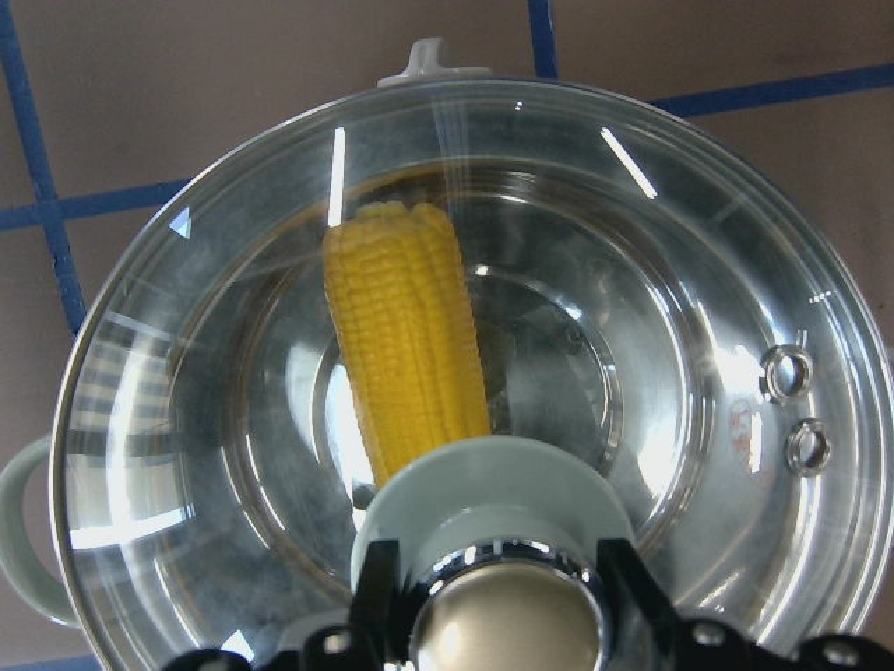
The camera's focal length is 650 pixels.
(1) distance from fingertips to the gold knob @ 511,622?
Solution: I'd put it at 0.029m.
